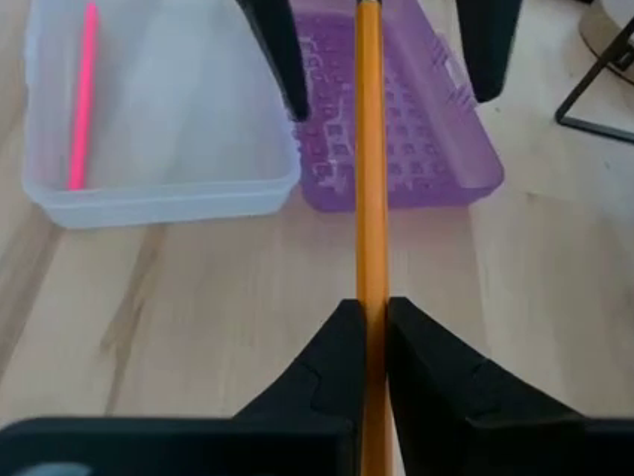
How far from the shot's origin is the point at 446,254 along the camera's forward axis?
29.4 cm

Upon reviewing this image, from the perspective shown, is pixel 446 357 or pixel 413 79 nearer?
pixel 446 357

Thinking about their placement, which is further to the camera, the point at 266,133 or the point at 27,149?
the point at 266,133

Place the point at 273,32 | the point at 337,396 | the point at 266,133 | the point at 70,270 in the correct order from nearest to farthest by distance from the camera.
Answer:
the point at 337,396
the point at 273,32
the point at 70,270
the point at 266,133

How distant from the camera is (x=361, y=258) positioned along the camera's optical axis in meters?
0.11

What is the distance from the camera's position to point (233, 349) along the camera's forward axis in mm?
232

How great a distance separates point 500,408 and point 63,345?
0.682 feet

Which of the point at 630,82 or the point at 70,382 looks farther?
the point at 630,82

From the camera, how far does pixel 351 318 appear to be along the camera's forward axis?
0.09m

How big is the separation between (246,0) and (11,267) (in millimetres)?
179

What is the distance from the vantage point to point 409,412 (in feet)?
0.27

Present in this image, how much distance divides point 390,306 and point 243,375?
14.4 centimetres

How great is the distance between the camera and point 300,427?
35 mm

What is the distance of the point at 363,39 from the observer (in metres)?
0.13

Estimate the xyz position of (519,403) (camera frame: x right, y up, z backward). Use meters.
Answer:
(0.026, -0.021, -0.060)

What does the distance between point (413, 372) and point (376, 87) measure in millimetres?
78

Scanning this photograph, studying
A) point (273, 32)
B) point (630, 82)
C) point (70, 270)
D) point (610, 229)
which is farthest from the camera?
point (630, 82)

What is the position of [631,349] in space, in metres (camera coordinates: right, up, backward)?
(0.194, -0.069, -0.291)

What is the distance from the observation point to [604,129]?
402mm

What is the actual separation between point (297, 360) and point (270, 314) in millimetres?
174

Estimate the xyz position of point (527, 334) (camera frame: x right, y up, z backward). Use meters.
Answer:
(0.123, -0.056, -0.278)

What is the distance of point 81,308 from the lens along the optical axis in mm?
225

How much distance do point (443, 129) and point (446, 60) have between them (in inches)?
2.03
